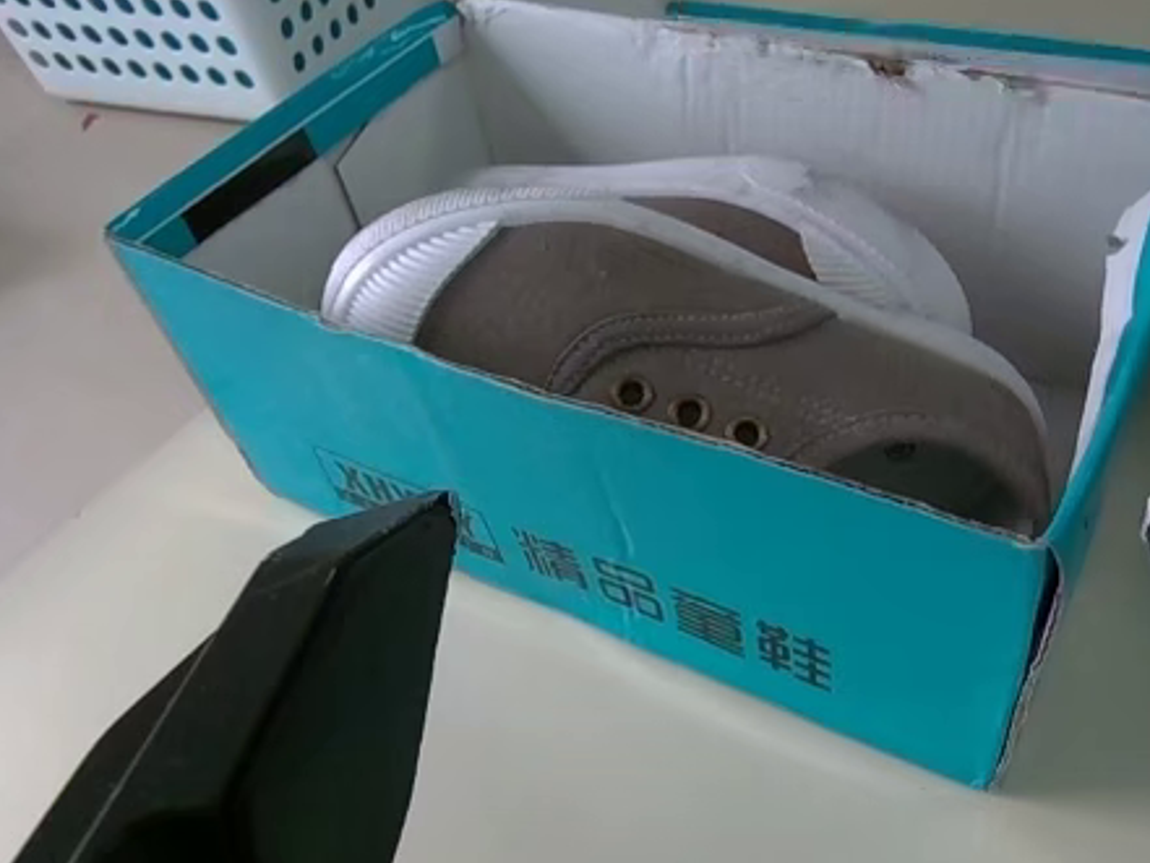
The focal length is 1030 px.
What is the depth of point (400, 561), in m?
0.085
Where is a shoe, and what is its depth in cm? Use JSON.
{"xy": [734, 295], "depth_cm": 19.6}
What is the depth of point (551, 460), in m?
0.180
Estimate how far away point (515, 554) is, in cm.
21.4
